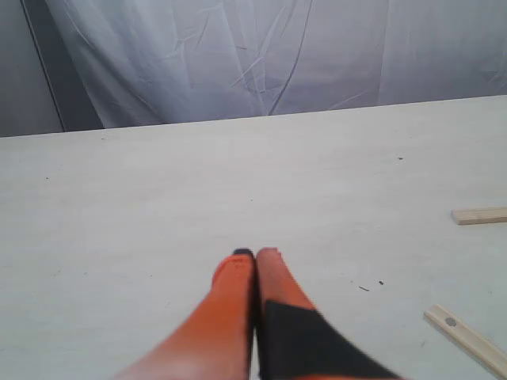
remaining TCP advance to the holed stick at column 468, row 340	128 millimetres
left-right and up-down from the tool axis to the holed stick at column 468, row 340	158 millimetres right, then 146 millimetres down
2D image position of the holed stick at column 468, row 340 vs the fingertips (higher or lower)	lower
